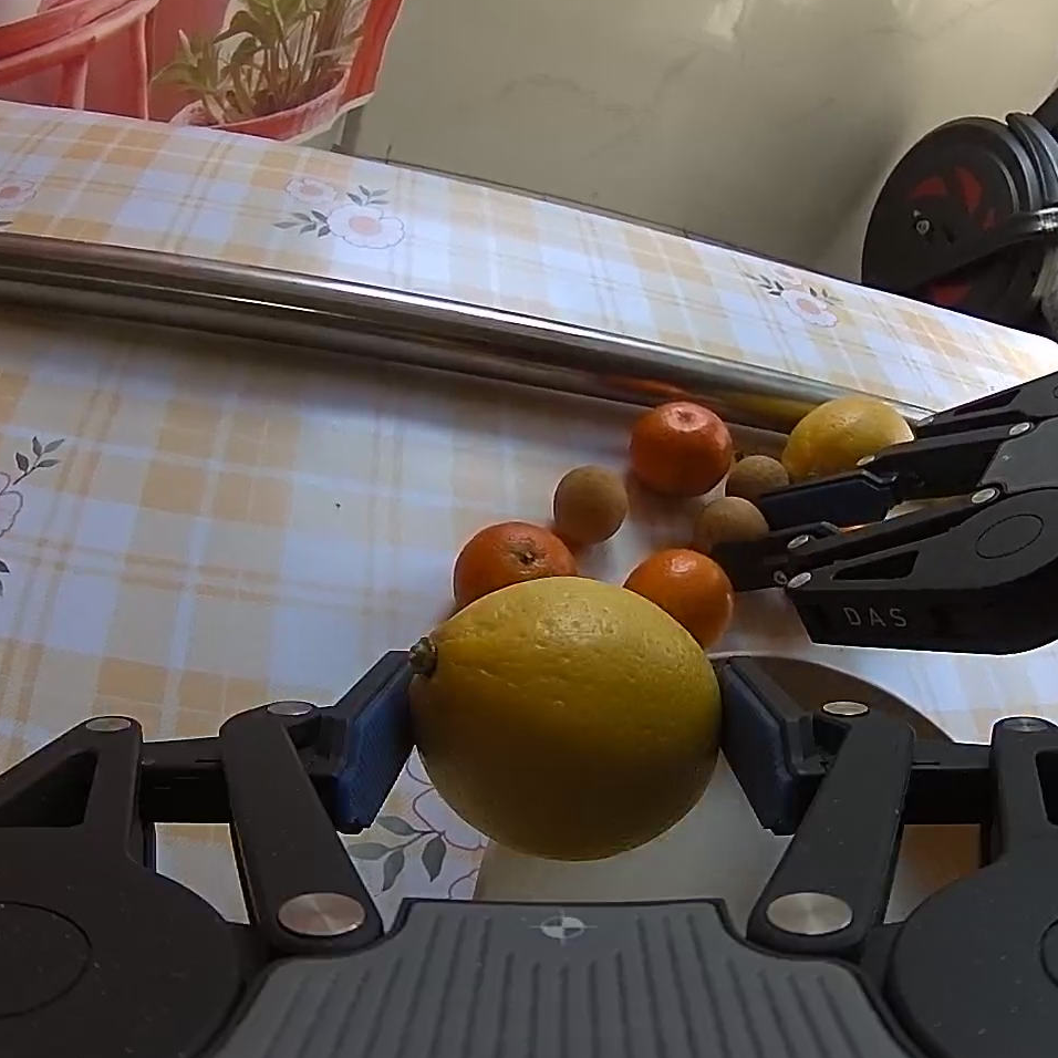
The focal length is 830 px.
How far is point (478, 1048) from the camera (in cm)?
4.6
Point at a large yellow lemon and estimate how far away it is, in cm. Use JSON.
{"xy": [567, 718], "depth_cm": 12.0}
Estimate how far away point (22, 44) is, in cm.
49.9
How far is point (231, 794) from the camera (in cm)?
7.9
